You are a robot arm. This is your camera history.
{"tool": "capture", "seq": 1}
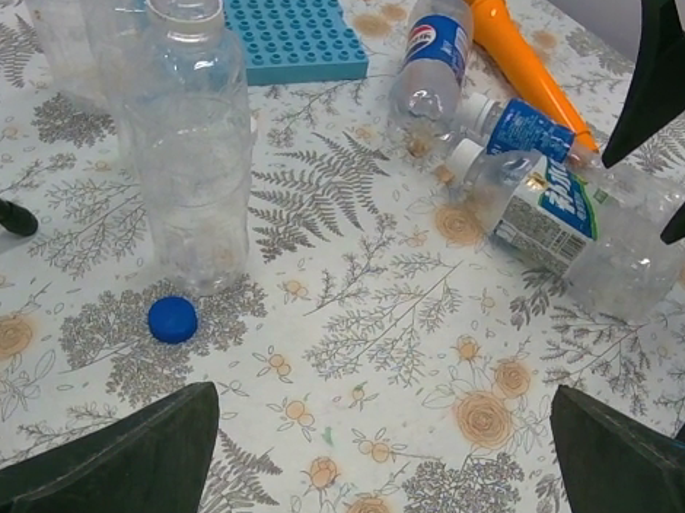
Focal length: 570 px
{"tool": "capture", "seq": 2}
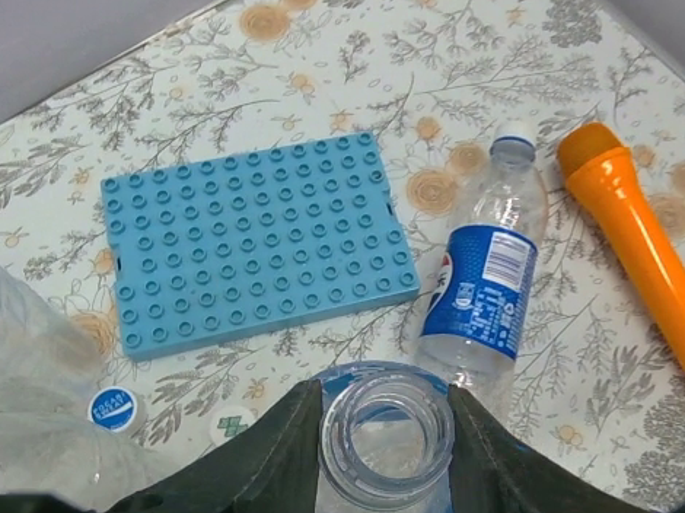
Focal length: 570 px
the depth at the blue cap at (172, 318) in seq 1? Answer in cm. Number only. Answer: 36.7
